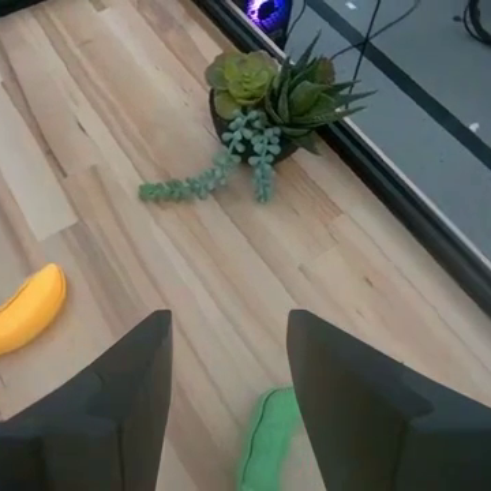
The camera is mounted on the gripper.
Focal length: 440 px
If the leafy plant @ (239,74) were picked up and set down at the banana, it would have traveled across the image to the left.
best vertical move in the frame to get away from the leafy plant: down
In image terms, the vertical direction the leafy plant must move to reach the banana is down.
